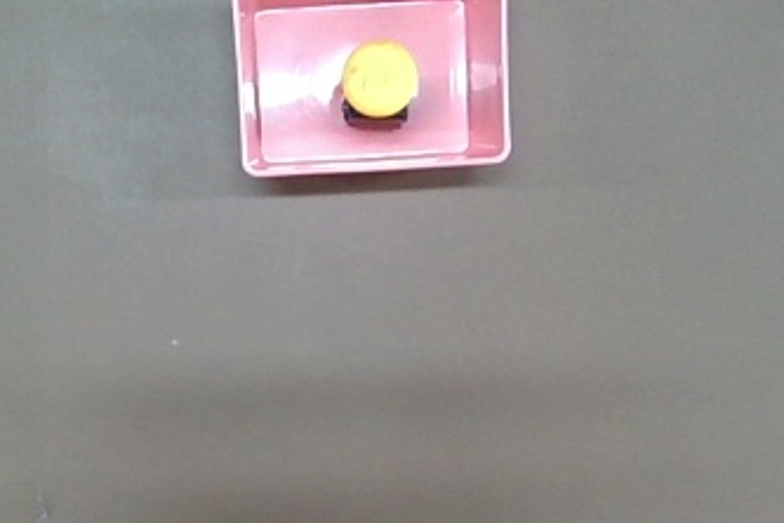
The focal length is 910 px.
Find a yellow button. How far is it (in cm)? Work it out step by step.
Position in the image: (380, 76)
Endpoints: (342, 78), (417, 78)
Apparent size = 417 - 342 = 75 px
True size: about 3.9 cm
Distance = focal length * true size / apparent size = 910 * 3.9 / 75 = 47.3 cm
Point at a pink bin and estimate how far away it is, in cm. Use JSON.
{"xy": [302, 15], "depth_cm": 53.8}
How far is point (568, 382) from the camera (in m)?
0.58
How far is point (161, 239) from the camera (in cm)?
56.1
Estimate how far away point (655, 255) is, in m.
0.57
